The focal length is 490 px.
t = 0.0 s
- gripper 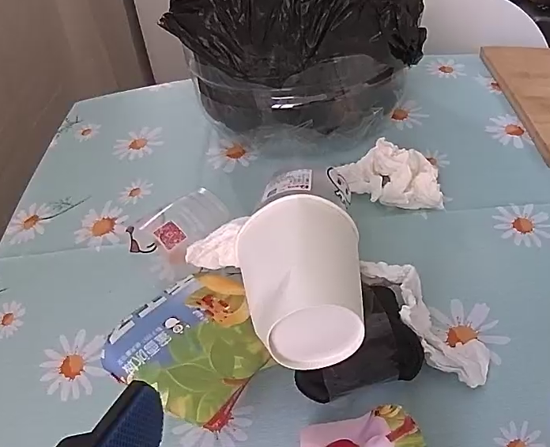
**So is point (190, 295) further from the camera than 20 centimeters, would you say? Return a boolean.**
True

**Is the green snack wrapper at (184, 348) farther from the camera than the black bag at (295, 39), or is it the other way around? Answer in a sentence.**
The black bag sits farther back.

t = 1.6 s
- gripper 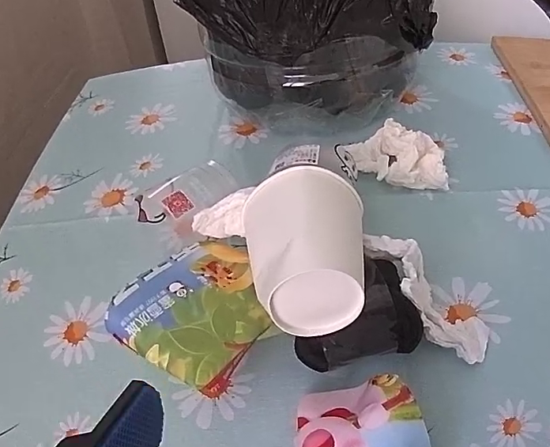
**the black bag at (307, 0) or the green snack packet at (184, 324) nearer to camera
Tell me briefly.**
The green snack packet, I think.

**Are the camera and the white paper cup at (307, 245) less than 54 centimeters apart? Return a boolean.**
True

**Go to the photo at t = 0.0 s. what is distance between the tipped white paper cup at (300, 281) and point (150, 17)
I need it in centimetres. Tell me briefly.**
149.1 centimeters

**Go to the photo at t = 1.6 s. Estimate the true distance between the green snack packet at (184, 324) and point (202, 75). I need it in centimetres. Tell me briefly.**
Roughly 43.8 centimeters.

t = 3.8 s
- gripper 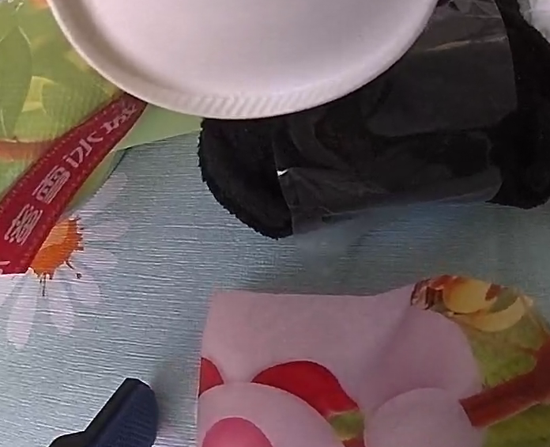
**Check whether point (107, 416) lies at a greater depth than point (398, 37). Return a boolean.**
True

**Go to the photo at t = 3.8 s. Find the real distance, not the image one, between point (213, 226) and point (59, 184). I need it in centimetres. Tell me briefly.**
About 4.5 centimeters apart.

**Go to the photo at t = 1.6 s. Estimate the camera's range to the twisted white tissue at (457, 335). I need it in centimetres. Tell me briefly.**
Looks like 30.1 centimeters.

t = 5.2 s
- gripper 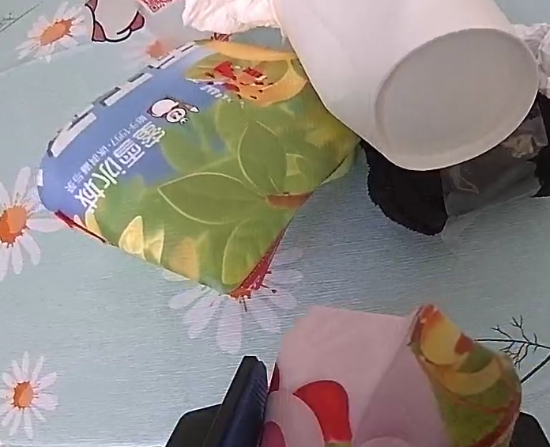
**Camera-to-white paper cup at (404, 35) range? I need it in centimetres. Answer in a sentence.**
It's roughly 11.5 centimeters from the lens.

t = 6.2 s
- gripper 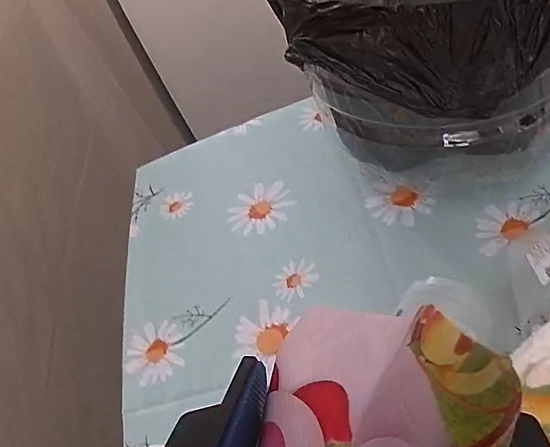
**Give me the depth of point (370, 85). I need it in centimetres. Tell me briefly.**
29.0 centimeters.

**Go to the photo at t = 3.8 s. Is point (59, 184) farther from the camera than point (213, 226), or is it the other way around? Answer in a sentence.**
It would be point (213, 226).

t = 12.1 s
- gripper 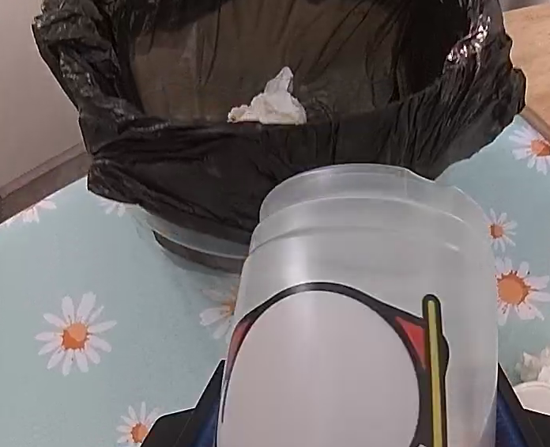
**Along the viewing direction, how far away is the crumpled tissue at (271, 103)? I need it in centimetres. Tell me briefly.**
Roughly 36.5 centimeters.

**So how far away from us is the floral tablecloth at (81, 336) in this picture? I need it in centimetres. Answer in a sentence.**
The floral tablecloth at (81, 336) sits about 33.9 centimeters away.

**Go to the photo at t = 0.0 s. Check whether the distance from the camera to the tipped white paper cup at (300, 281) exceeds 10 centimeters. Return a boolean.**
True

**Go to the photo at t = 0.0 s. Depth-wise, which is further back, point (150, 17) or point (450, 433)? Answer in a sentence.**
Point (150, 17) sits farther back.

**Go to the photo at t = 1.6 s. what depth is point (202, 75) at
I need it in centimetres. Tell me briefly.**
Approximately 63.6 centimeters.

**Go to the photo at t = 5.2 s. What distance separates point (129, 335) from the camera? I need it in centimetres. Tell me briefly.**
Depth: 19.8 centimeters.

